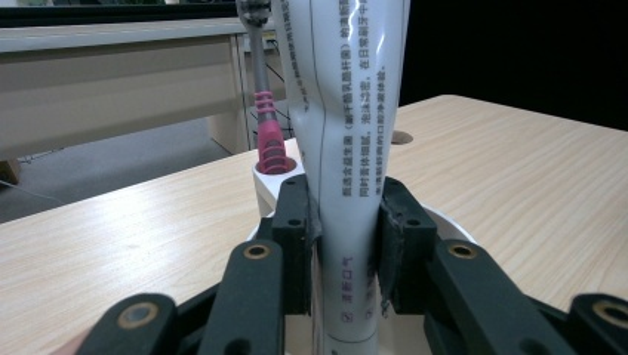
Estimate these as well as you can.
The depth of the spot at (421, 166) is 35 cm.
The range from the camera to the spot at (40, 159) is 189 cm.
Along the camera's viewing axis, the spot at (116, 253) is 24 cm out.
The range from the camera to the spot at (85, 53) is 114 cm.
